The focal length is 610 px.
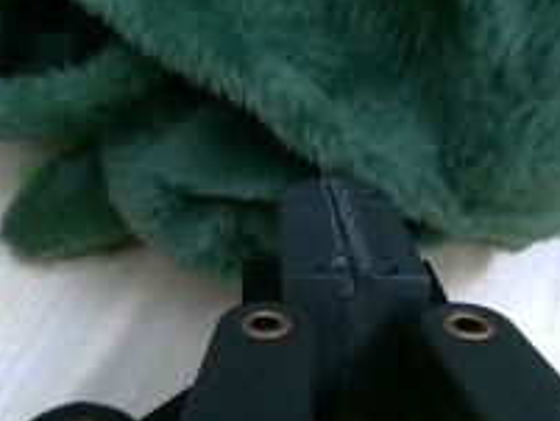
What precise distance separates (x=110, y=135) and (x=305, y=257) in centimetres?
6.9

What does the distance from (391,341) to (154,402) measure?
71 mm

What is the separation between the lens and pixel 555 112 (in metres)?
0.106

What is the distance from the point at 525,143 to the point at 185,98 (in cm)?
7.0

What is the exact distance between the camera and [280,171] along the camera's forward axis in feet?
0.357

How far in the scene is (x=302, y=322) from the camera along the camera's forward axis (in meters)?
0.073

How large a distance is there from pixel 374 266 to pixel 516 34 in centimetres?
5.2

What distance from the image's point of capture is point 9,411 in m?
0.128

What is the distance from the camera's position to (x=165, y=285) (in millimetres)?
143

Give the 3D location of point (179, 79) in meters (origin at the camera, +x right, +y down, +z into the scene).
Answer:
(-0.022, -0.028, 0.130)

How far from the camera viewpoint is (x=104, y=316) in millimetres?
138

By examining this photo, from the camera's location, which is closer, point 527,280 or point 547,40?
point 547,40

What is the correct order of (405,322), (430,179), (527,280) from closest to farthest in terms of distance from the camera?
(405,322) → (430,179) → (527,280)

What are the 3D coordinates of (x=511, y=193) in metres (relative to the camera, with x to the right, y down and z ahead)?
(0.044, -0.003, 0.116)

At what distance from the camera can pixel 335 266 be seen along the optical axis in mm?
80

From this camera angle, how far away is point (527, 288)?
0.499 feet

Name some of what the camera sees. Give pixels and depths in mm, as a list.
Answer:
- toy (355, 23): 115 mm

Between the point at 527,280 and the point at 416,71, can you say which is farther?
the point at 527,280
